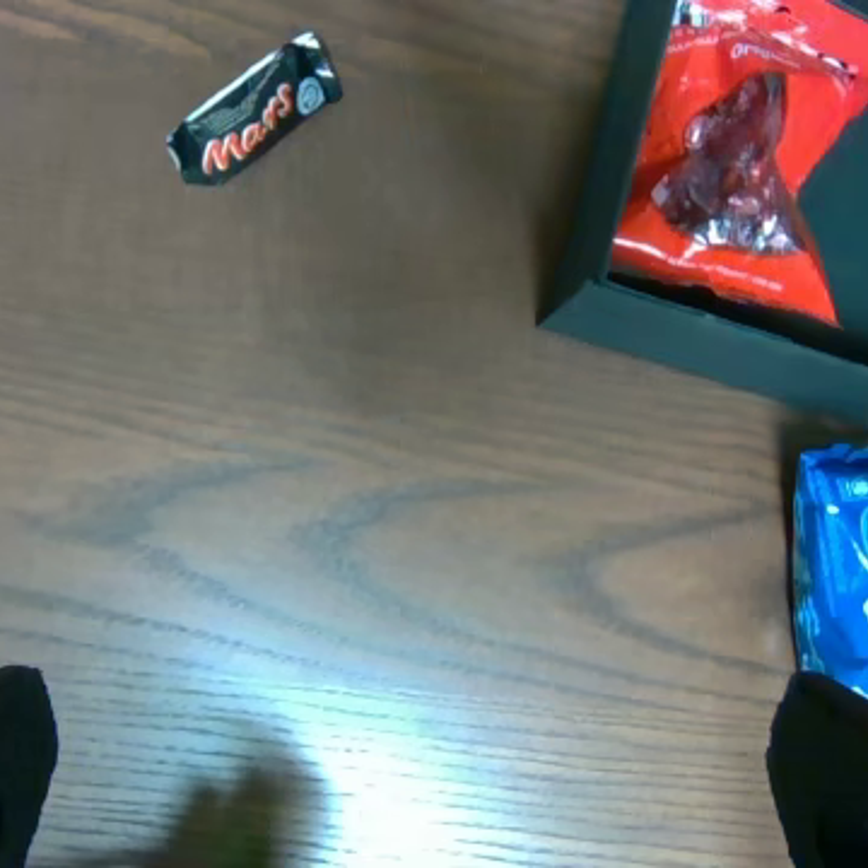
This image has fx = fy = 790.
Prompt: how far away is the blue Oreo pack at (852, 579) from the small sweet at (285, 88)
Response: 317 millimeters.

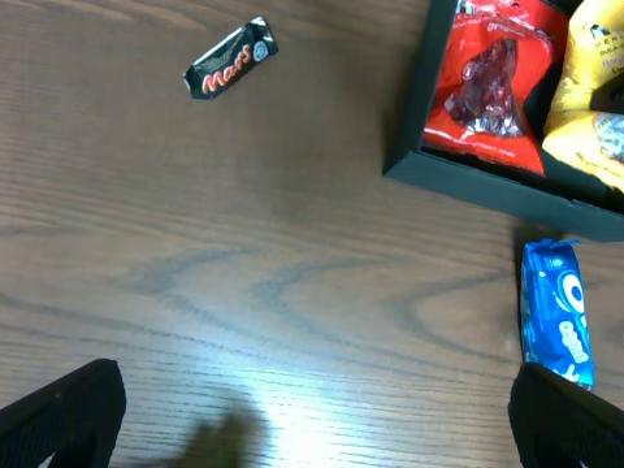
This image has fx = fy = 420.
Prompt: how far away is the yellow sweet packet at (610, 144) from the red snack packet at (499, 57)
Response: 104 millimeters.

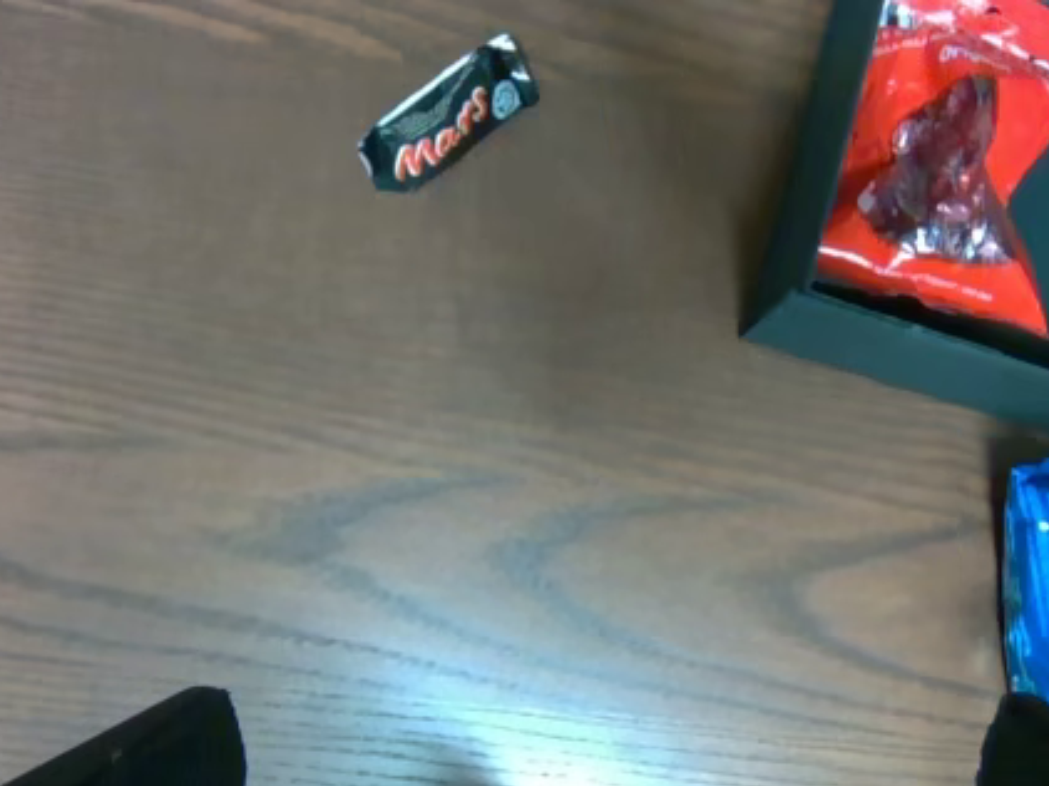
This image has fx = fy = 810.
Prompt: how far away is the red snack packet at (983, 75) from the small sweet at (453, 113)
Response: 219 millimeters.

